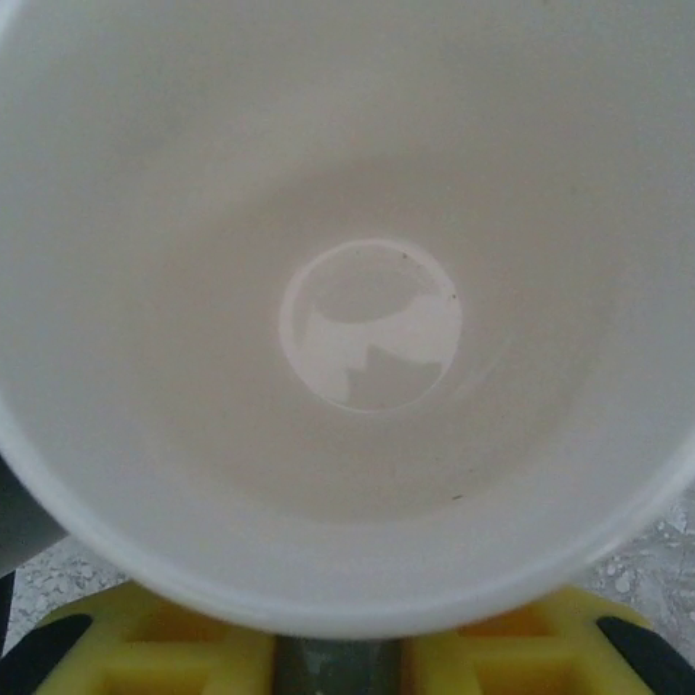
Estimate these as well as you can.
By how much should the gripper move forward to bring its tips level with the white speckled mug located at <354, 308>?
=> Around 54 mm
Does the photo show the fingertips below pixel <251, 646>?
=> Nope
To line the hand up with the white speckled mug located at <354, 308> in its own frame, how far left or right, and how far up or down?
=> 3 mm to the right, 23 mm up
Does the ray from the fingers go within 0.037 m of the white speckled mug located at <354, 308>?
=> Yep
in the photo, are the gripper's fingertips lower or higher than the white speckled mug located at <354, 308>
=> Lower
